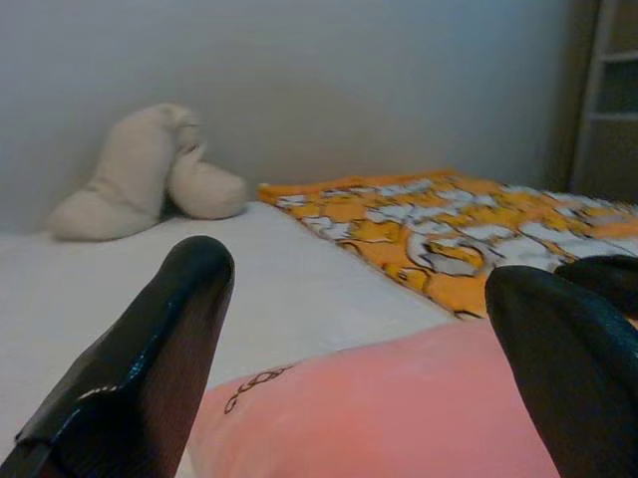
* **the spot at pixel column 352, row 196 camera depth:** 1.182 m
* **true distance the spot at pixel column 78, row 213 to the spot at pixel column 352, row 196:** 0.693 m
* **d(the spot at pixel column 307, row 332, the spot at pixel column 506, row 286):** 0.473 m
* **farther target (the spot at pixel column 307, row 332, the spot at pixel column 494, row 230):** the spot at pixel column 494, row 230
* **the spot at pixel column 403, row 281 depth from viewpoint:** 0.677 m
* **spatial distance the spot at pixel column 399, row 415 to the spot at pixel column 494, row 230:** 0.756 m
